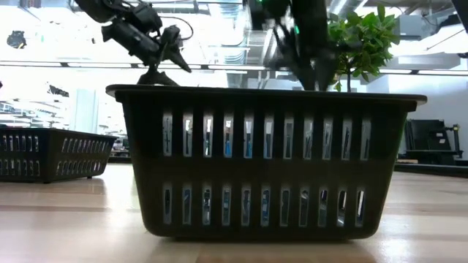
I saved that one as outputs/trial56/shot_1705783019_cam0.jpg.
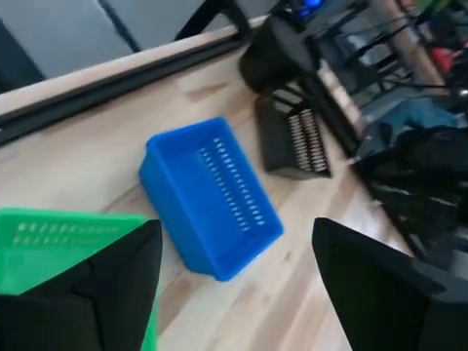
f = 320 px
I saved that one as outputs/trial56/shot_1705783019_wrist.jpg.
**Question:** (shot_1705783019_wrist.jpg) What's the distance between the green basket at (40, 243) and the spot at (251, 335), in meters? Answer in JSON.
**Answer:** {"answer_m": 0.252}

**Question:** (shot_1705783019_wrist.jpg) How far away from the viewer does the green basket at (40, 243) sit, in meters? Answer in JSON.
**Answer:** {"answer_m": 0.244}

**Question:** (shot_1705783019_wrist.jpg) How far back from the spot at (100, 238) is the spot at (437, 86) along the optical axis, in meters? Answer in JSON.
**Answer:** {"answer_m": 1.443}

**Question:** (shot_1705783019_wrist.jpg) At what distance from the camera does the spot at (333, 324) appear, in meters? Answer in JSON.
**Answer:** {"answer_m": 0.468}

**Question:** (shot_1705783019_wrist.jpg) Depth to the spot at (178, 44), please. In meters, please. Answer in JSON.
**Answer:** {"answer_m": 0.454}

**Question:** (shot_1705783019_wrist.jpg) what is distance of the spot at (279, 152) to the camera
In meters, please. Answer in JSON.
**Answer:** {"answer_m": 0.465}

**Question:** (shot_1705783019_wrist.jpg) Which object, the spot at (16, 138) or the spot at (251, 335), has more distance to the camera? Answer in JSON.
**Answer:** {"answer": "spot at (251, 335)"}

